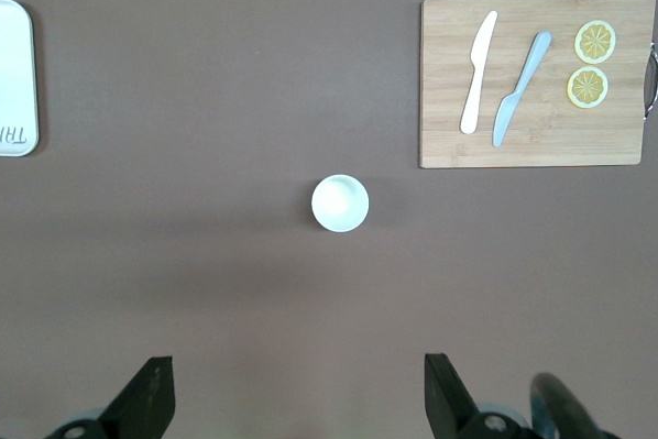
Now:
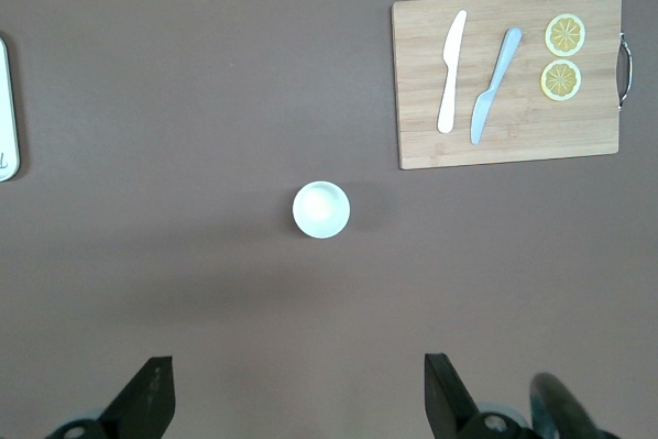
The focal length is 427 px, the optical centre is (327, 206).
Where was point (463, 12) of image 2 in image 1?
[494, 13]
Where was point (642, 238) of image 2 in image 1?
[657, 251]
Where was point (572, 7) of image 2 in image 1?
[605, 14]
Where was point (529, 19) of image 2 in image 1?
[560, 23]
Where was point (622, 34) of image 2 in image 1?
[653, 44]
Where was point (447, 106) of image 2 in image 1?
[471, 106]
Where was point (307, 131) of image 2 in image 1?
[329, 124]
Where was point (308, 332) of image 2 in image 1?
[317, 325]
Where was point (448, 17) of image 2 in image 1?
[478, 16]
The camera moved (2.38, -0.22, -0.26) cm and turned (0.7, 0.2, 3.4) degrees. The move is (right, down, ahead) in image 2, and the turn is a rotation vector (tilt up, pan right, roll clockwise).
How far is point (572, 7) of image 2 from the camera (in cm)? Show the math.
Match in image 1: (605, 14)
Lens distortion: small
With the camera's turn undone = (605, 14) rotated by (-0.7, -0.2, -3.4) degrees = (590, 5)
Parallax in x = 590 - 572 = 18 px
Pixels from centre = 590 - 327 = 263 px
Depth = (focal length * move right - pixels from centre * move ahead) / parallax = (427 * 2.38 - 263 * (-0.26)) / 18 = (1016.26 - (-68.38)) / 18 = 1084.64 / 18 = 60.3 cm
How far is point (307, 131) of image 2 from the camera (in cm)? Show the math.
Match in image 1: (329, 124)
Lens distortion: small
With the camera's turn undone = (329, 124) rotated by (-0.7, -0.2, -3.4) degrees = (323, 129)
Parallax in x = 323 - 307 = 16 px
Pixels from centre = 323 - 327 = -4 px
Depth = (focal length * move right - pixels from centre * move ahead) / parallax = (427 * 2.38 - (-4) * (-0.26)) / 16 = (1016.26 - 1.04) / 16 = 1015.22 / 16 = 63.5 cm
